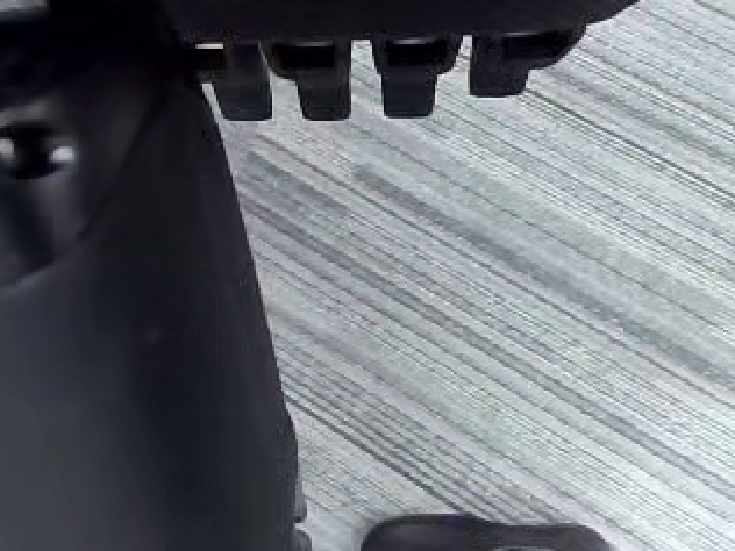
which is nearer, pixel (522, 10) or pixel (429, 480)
pixel (522, 10)
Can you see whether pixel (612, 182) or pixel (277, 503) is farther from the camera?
pixel (612, 182)
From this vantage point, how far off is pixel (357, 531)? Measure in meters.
0.594
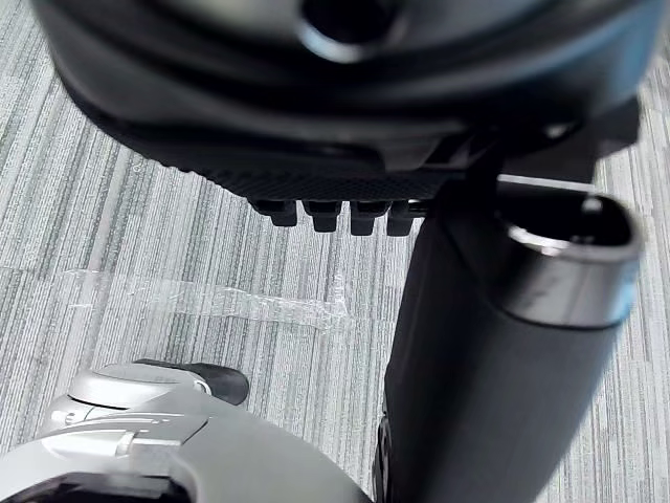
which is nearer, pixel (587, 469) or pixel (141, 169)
pixel (141, 169)
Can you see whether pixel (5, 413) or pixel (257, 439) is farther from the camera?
pixel (5, 413)
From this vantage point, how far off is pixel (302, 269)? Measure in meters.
0.659
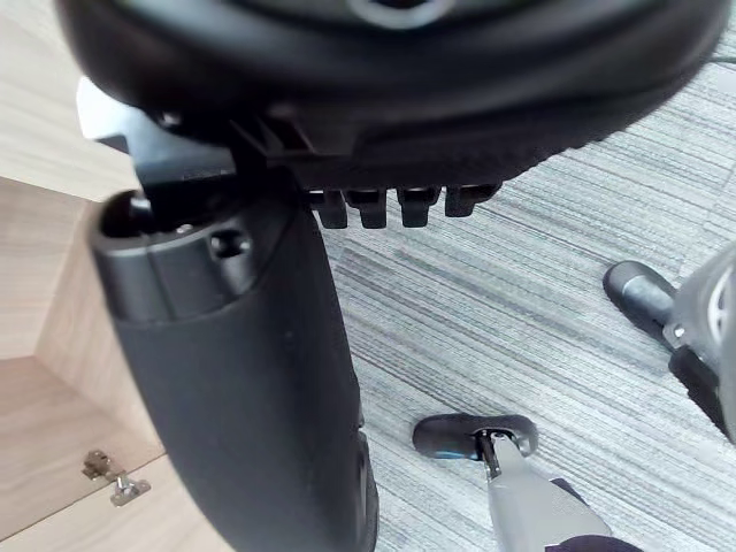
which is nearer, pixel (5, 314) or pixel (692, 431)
pixel (692, 431)
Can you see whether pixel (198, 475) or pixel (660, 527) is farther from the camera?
pixel (660, 527)
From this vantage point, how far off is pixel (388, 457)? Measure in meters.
0.604
